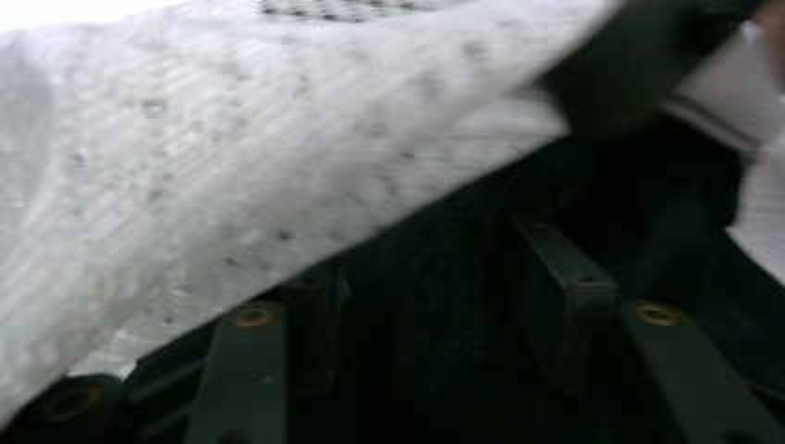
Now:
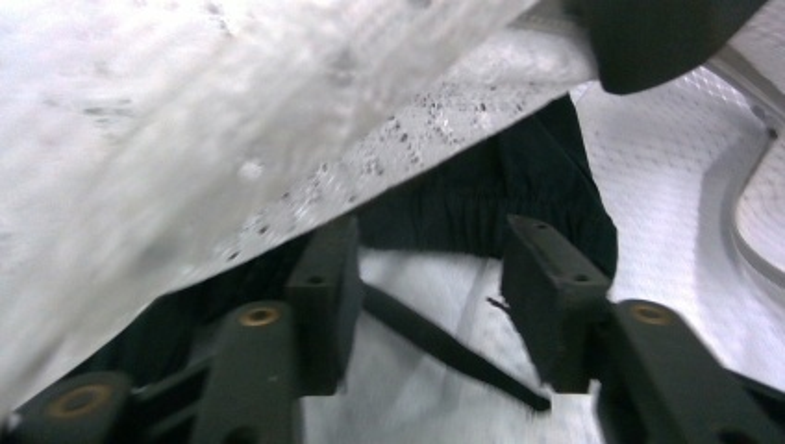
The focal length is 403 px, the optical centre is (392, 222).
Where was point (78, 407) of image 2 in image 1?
on the gripper
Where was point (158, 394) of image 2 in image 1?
on the gripper
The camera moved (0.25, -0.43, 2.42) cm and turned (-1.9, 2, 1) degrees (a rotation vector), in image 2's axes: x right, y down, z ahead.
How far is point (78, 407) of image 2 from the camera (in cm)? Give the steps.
Match in image 1: it moves with the camera, so can't triangulate
Depth by eye ≈ 5.3 cm
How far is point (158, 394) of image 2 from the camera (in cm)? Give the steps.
Match in image 1: it moves with the camera, so can't triangulate
Depth by eye ≈ 6.0 cm
